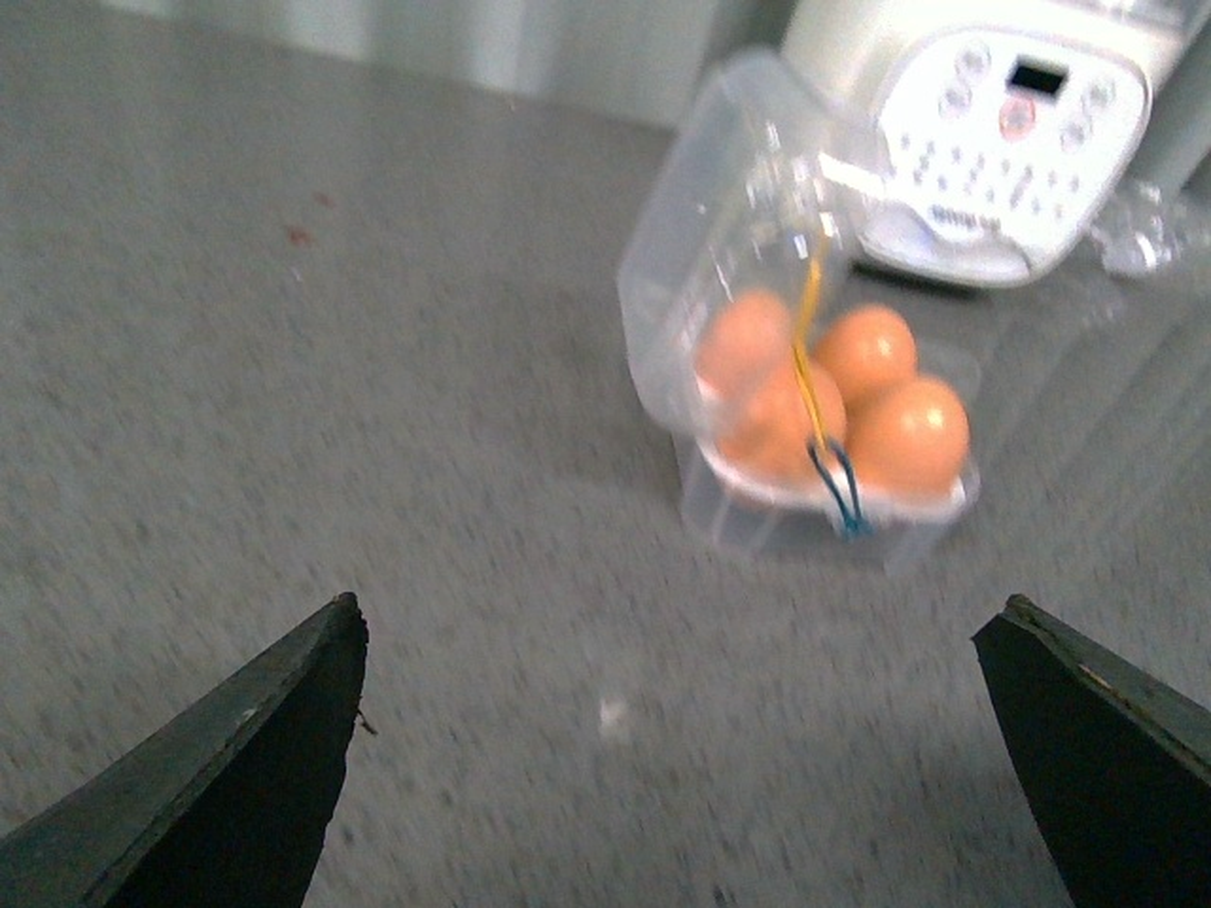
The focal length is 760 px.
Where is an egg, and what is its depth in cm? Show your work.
Pixel: (911, 436)
Edges: (848, 436), (967, 436)
Size in pixels = 967 − 848 = 119 px
Real size ≈ 3.7 cm
Depth = focal length × real size / size in pixels = 760 × 3.7 / 119 = 23.6 cm
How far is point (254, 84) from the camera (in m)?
0.53
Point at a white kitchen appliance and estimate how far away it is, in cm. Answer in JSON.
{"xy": [1011, 104], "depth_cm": 39.6}
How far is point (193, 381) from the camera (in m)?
0.26
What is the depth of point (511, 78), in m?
0.63
